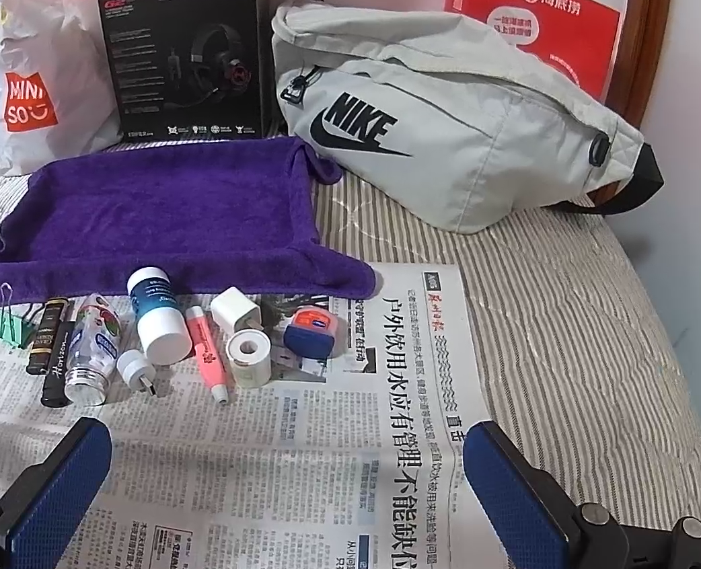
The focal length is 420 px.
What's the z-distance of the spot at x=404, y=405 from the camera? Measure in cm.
27.7
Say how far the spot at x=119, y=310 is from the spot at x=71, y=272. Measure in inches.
2.2
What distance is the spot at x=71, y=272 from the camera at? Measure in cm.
30.0
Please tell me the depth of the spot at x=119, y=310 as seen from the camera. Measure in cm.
31.2
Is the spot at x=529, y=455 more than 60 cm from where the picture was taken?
Nope.
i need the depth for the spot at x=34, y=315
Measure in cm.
29.6
